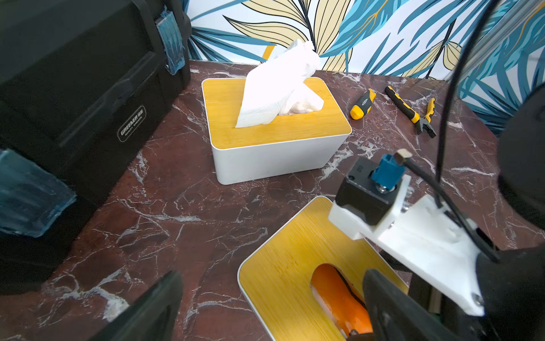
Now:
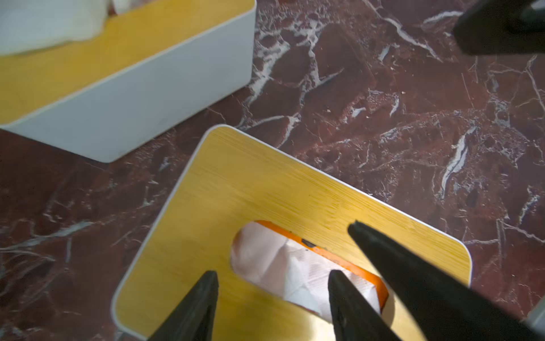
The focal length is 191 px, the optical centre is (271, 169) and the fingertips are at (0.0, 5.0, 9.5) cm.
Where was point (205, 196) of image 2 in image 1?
[305, 231]
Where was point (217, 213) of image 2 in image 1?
[308, 244]
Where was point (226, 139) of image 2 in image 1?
[325, 205]
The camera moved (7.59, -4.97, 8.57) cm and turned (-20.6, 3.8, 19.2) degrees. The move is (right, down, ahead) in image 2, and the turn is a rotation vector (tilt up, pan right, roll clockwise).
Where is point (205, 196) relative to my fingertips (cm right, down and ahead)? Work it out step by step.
Match in image 1: (305, 231)
Lens distortion: small
Corrected for the turn = (305, 231) rotated by (20.6, -3.8, -19.2) degrees = (297, 150)
Shift in x = 297 − 205 = 92 px
Pixels from centre = 297 − 271 = 26 px
Depth = (focal length × move right − pixels from centre × move ahead) ÷ shift = (191 × 7.59 − 26 × 8.57) ÷ 92 = (1449.69 − 222.82) ÷ 92 = 1226.87 ÷ 92 = 13.3 cm
Right of the camera = (x − centre x) × depth ÷ focal length = (205 − 271) × 13.3 ÷ 191 = -4.6 cm
Down from the camera = (y − centre y) × depth ÷ focal length = (196 − 169) × 13.3 ÷ 191 = 1.9 cm
Offset = (right, down, depth) − fingertips = (-4.6, 1.9, 13.3) − (0.0, 5.0, 9.5) = (-4.6, -3.1, 3.8) cm
Between the fingers? no
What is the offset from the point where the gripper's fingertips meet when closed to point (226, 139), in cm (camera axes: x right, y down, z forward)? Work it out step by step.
Match in image 1: (325, 205)
Lens distortion: small
Corrected for the turn = (325, 205) rotated by (20.6, -3.8, -19.2) degrees = (310, 119)
Shift in x = 310 − 226 = 84 px
Pixels from centre = 310 − 271 = 39 px
Depth = (focal length × move right − pixels from centre × move ahead) ÷ shift = (191 × 7.59 − 39 × 8.57) ÷ 84 = (1449.69 − 334.23) ÷ 84 = 1115.46 ÷ 84 = 13.3 cm
Right of the camera = (x − centre x) × depth ÷ focal length = (226 − 271) × 13.3 ÷ 191 = -3.1 cm
Down from the camera = (y − centre y) × depth ÷ focal length = (139 − 169) × 13.3 ÷ 191 = -2.1 cm
Offset = (right, down, depth) − fingertips = (-3.1, -2.1, 13.3) − (0.0, 5.0, 9.5) = (-3.1, -7.1, 3.8) cm
Between the fingers? no
